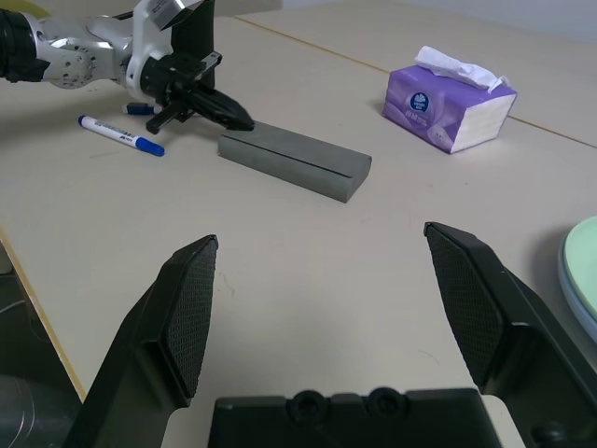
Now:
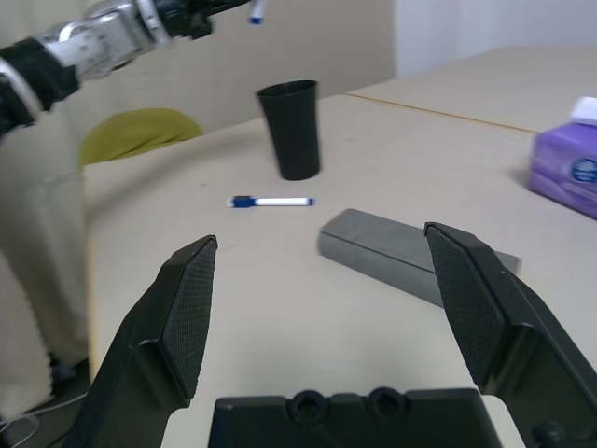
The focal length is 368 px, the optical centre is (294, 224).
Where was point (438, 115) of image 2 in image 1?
[319, 49]
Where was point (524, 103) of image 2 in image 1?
[387, 49]
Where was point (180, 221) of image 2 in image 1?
[70, 124]
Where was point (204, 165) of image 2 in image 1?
hidden
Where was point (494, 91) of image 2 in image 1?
[365, 36]
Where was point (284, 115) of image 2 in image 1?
[180, 25]
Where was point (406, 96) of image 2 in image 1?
[291, 28]
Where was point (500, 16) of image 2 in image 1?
out of view
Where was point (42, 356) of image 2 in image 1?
out of view
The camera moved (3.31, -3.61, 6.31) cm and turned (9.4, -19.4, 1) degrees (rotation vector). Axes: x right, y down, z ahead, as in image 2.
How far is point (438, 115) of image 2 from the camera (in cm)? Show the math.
In image 1: (319, 49)
Lens distortion: small
With the camera's turn undone = (319, 49) rotated by (-9.4, 19.4, -1) degrees = (444, 106)
Shift in y = 106 − 115 = -9 px, too small to triangulate
Depth by eye ≈ 64.4 cm
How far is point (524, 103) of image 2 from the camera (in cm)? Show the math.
In image 1: (387, 49)
Lens distortion: small
With the camera's turn undone = (387, 49) rotated by (-9.4, 19.4, -1) degrees = (523, 95)
Shift in y = 95 − 103 = -8 px, too small to triangulate
Depth by eye ≈ 62.6 cm
